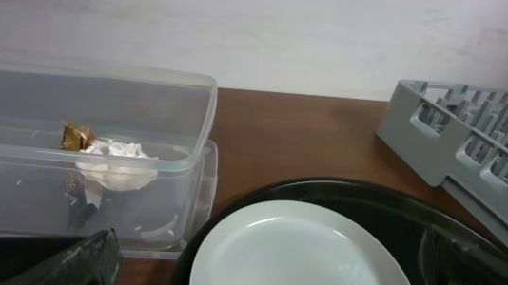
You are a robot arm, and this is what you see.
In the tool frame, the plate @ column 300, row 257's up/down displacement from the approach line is sixteen centimetres down.
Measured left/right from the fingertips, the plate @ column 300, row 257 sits three centimetres to the right.
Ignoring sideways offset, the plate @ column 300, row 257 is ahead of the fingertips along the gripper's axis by fourteen centimetres.
